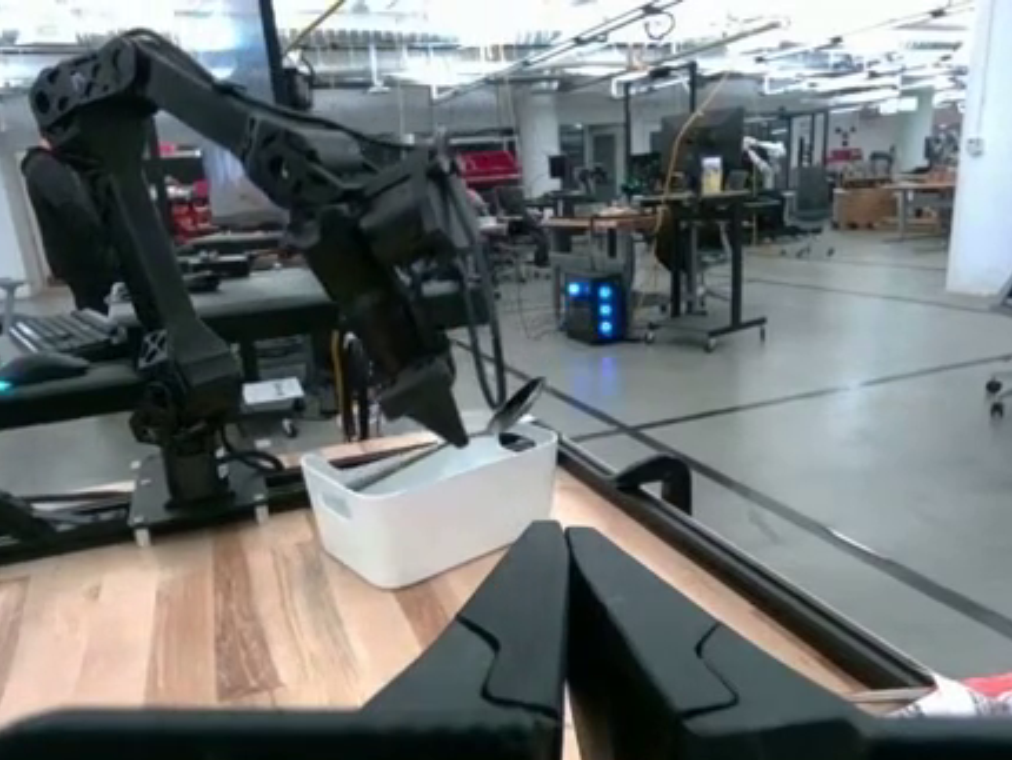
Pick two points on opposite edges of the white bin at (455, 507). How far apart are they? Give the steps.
Real size ≈ 20.1 cm
Opposite edges: (317, 526), (553, 492)
Size in the image = √((553 - 317)² + (526 - 492)²) = 238 px
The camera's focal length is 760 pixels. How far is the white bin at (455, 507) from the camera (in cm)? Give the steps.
Distance from the camera = focal length · real size / size in the image = 760 · 20.1 / 238 = 64.2 cm
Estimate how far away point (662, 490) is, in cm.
72.0
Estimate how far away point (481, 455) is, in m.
0.72
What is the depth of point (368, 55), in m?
5.11
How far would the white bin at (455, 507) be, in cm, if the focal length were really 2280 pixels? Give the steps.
Distance from the camera = focal length · real size / size in the image = 2280 · 20.1 / 238 = 192.6 cm
